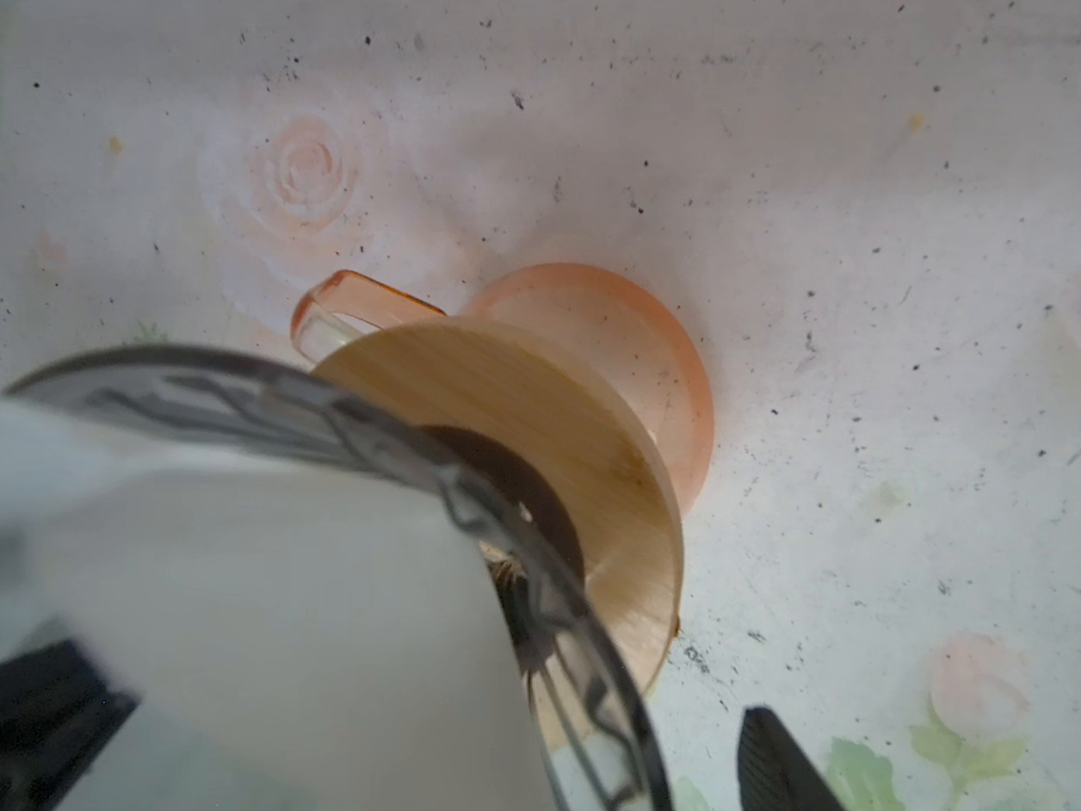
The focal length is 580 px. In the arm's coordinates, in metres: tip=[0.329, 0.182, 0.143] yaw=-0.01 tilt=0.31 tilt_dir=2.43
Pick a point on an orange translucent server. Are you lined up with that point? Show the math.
Orange translucent server: pixel (645, 320)
Going straight down, the gripper lands at: (630, 636)
Offset right in the picture ~ -0.014 m, after correcting for the viewing angle (in raw pixels, the point is right of the landing spot)
Offset up in the picture ~ 0.048 m
Picture right, in the arm's axes = (cos(yaw), sin(yaw)) = (cos(-0.01), sin(-0.01)) = (1.000, -0.010)
Picture up, in the arm's axes = (-sin(yaw), cos(yaw)) = (0.010, 1.000)
Move = offset right * picture right + offset up * picture up = -0.014 * (1.000, -0.010) + 0.048 * (0.010, 1.000) = (-0.014, 0.048) m
New position = tip + move = (0.329, 0.182) + (-0.014, 0.048) = (0.315, 0.230) m
Distance to move = sqrt((-0.014)**2 + 0.048**2) = 0.050 m
Lined up (within 0.02 m)? 0.050 >= 0.02, so no
